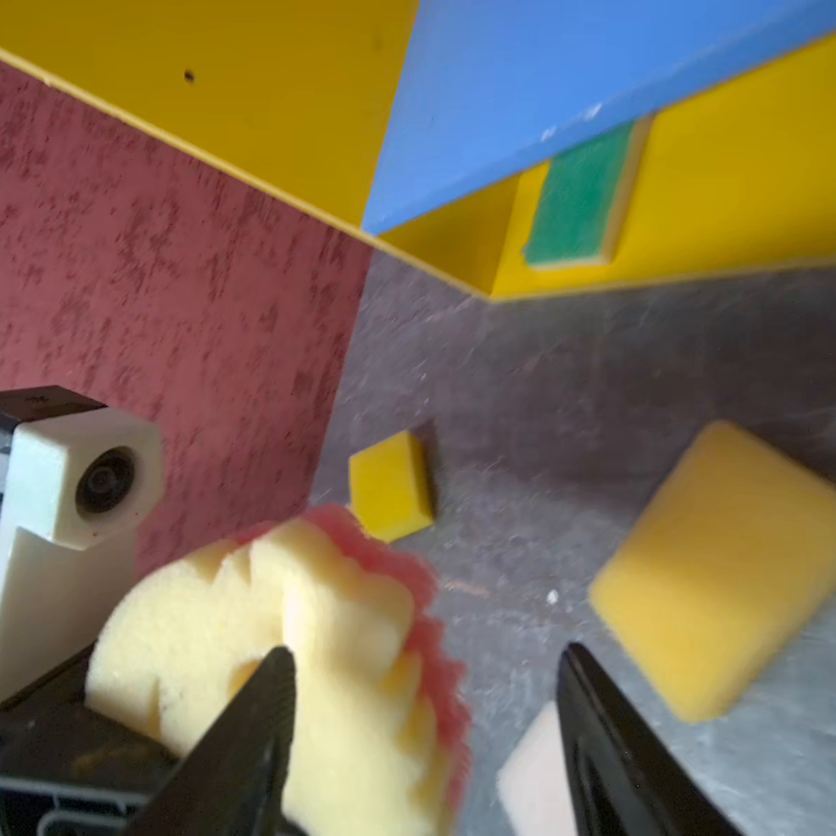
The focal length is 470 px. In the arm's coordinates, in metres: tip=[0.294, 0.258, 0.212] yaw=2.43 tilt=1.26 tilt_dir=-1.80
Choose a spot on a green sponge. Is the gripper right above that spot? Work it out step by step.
Green sponge: pixel (579, 199)
Going straight down, the gripper lands at: (812, 682)
Offset right in the picture ≈ -0.020 m
Offset up in the picture ≈ 0.272 m
Picture right, in the arm's axes = (cos(yaw), sin(yaw)) = (cos(2.43), sin(2.43)) = (-0.757, 0.653)
Picture up, in the arm's axes = (-sin(yaw), cos(yaw)) = (-0.653, -0.757)
Move = offset right × picture right + offset up × picture up = -0.020 × (-0.757, 0.653) + 0.272 × (-0.653, -0.757) = (-0.162, -0.219) m
New position = tip + move = (0.294, 0.258) + (-0.162, -0.219) = (0.132, 0.039) m
Distance to move = √((-0.162)² + (-0.219)²) = 0.272 m
Lined up (within 0.02 m)? 0.272 ≥ 0.02, so no
